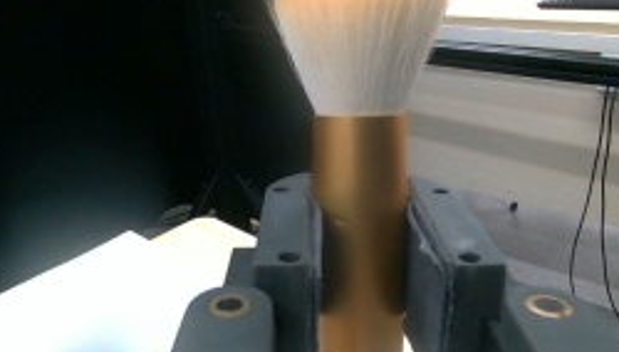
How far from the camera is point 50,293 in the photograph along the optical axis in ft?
1.714

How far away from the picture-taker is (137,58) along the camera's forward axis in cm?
149.5

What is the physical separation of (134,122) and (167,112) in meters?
0.110

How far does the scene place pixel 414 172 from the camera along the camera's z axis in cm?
169.4

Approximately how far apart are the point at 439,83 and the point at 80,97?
0.963 m

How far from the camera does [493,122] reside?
1442 mm

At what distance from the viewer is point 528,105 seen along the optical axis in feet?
4.457

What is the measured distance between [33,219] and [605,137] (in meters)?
1.422

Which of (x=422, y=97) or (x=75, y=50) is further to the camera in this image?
(x=422, y=97)

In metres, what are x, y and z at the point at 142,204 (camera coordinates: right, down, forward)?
(-0.500, 0.086, 1.610)

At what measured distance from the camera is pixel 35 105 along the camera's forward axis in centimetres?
131.6

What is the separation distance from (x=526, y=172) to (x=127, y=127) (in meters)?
1.100

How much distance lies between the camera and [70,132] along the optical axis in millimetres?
1397

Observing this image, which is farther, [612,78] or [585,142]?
[585,142]

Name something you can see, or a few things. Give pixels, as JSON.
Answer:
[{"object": "brush", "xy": [360, 251]}]

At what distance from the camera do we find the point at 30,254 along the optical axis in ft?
4.566

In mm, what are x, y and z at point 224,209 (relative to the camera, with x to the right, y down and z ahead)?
(-276, 109, 1743)

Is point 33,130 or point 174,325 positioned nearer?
point 174,325
